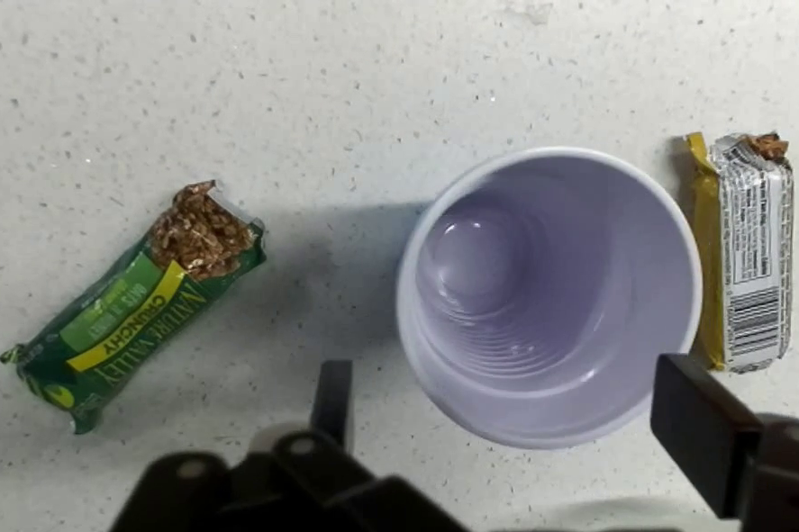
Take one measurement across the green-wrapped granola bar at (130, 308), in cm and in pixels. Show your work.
Actual size ~ 12.0 cm
Edge pixels: (41, 397), (233, 209)
Size in pixels = sqrt((233 - 41)**2 + (397 - 209)**2) = 269 px
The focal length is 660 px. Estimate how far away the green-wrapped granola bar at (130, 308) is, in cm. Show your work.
Distance from the camera = focal length * actual size / size in pixels = 660 * 12.0 / 269 = 29.4 cm
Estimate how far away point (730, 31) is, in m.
0.305
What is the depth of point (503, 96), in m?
0.300
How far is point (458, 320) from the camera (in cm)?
31.3
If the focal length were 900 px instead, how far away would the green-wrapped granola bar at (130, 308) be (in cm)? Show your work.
Distance from the camera = focal length * actual size / size in pixels = 900 * 12.0 / 269 = 40.1 cm
